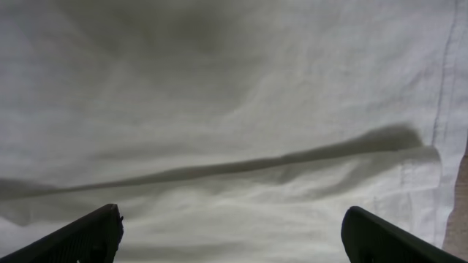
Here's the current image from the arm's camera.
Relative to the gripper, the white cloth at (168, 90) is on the left.
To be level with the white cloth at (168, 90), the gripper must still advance 11.2 cm.
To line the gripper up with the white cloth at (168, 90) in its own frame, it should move 5.1 cm left and 2.2 cm up.
